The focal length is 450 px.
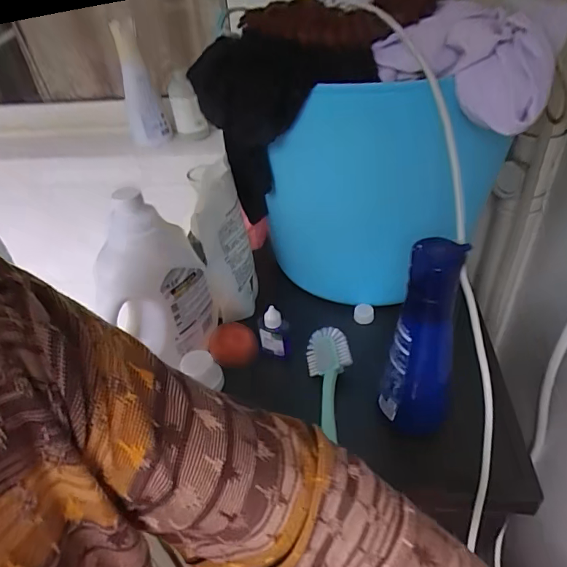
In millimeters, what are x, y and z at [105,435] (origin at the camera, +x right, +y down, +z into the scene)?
(-85, 73, 214)

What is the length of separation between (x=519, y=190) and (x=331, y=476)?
67.0 cm

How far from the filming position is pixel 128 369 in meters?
0.232

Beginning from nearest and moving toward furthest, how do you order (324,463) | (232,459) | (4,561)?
(4,561) → (232,459) → (324,463)

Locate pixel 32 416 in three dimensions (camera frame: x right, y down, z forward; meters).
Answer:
(-0.107, 0.057, 0.190)

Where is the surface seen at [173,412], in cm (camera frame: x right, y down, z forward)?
(-5.9, 6.9, 24.0)

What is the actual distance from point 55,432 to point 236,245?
462 millimetres

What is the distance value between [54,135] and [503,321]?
3.689 feet

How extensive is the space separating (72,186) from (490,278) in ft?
3.180

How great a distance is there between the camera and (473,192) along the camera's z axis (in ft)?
2.120

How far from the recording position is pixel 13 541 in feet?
0.614

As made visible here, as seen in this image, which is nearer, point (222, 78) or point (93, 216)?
point (222, 78)

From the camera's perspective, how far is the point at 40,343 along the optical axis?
0.656 feet

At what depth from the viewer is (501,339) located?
41.27 inches

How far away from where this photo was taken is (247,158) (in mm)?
561

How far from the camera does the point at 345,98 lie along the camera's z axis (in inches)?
17.64

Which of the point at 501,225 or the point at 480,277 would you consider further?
the point at 480,277

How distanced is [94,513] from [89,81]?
42.28 inches

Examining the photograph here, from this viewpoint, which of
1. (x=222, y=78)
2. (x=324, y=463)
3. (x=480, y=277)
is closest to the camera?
(x=324, y=463)

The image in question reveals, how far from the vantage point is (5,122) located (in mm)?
1052

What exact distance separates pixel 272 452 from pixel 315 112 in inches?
14.12

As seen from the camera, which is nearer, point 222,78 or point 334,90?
point 334,90

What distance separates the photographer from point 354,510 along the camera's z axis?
271 millimetres
